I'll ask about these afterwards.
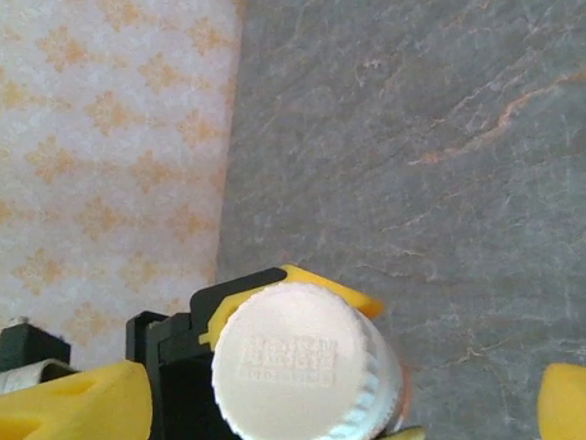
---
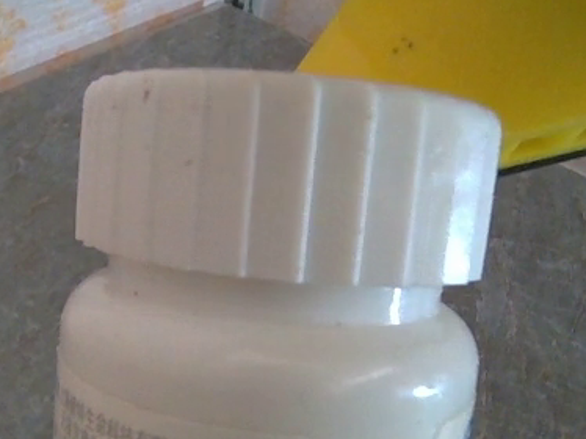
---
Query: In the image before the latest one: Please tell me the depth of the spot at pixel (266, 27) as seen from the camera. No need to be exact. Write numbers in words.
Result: Twenty-six inches.
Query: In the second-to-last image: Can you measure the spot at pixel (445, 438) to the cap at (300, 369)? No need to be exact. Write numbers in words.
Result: Thirteen inches.
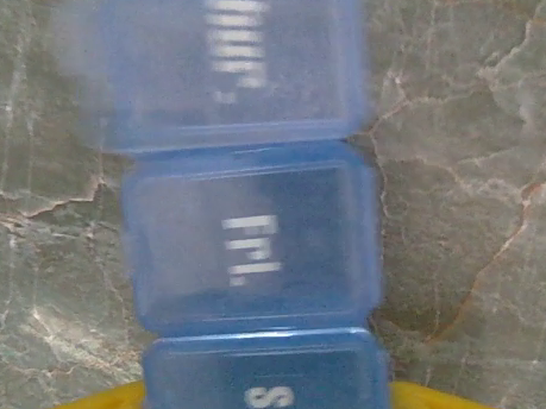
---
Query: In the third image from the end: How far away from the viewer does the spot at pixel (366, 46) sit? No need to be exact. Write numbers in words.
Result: Nineteen inches.
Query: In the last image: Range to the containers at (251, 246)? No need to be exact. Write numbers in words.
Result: Three inches.
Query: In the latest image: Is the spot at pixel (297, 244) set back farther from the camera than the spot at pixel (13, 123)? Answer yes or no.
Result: No.
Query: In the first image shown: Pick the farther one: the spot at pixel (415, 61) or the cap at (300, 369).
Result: The spot at pixel (415, 61).
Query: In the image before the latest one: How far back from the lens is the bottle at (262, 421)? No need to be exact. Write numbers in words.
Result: Two inches.
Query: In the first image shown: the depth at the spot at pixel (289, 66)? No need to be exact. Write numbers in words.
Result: Twenty-four inches.
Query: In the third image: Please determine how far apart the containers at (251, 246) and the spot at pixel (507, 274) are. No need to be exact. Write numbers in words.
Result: Two inches.
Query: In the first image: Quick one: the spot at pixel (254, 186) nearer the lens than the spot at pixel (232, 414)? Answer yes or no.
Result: No.
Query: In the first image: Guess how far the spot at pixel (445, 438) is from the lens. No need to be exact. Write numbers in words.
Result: Fifteen inches.
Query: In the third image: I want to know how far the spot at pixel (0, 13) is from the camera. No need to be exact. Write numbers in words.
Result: Four inches.
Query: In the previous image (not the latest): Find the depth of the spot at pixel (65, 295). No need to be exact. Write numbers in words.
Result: Fourteen inches.
